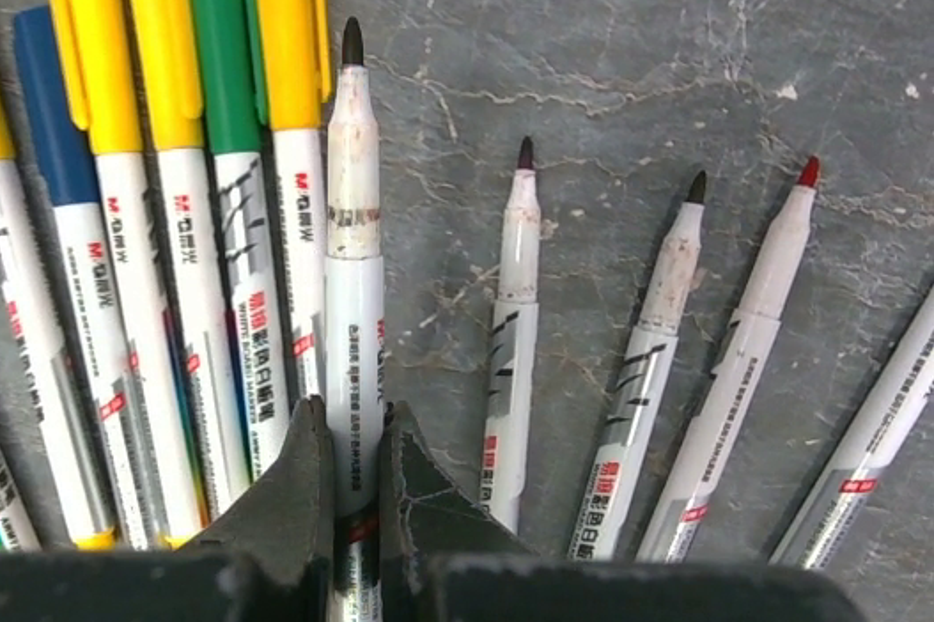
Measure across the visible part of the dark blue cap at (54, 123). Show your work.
Physical size ≈ 4.0 cm
Opposite edges: (23, 13), (77, 202)
Size in pixels = sqrt((77 - 23)^2 + (202 - 13)^2) = 197 px
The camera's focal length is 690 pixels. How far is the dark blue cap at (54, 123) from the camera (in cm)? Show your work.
Distance = focal length * physical size / size in pixels = 690 * 4.0 / 197 = 14.0 cm
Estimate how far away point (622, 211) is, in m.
0.157
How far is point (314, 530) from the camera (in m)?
0.082
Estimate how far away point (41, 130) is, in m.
0.152
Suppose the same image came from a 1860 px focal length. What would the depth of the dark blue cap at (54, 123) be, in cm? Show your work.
Distance = focal length * physical size / size in pixels = 1860 * 4.0 / 197 = 37.8 cm
